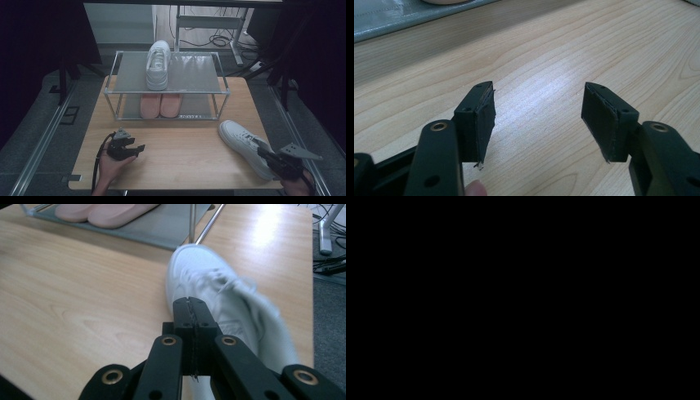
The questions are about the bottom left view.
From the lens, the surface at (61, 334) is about 246 millimeters away.
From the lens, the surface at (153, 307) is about 269 millimeters away.
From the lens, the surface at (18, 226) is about 447 millimeters away.
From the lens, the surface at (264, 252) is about 338 millimeters away.
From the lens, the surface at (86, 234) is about 407 millimeters away.
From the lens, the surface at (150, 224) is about 418 millimeters away.
